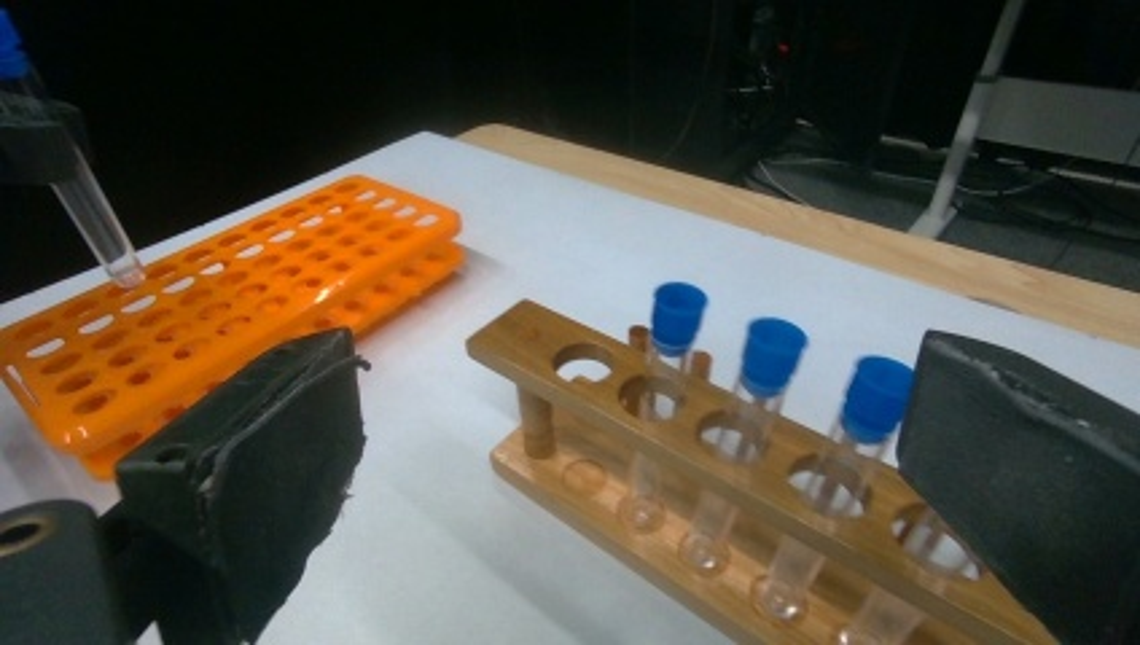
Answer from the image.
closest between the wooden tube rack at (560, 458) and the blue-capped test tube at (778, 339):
the blue-capped test tube
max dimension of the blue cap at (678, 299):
2.2 cm
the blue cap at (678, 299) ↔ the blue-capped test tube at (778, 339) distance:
3.3 cm
